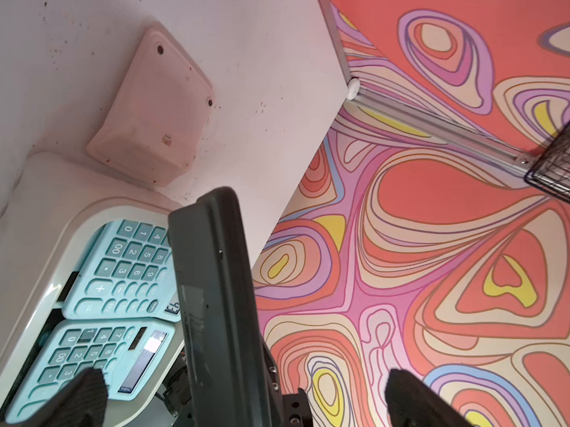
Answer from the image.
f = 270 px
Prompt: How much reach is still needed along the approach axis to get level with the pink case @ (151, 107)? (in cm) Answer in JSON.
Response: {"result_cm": 25.8}

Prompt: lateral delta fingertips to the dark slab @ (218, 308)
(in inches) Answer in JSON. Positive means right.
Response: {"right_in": -0.8}

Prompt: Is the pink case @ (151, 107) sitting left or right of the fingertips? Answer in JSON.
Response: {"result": "left"}

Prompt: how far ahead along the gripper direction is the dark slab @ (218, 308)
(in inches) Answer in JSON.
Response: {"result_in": 1.4}

